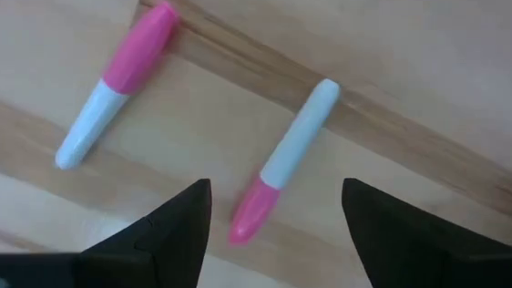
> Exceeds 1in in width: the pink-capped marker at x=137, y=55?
No
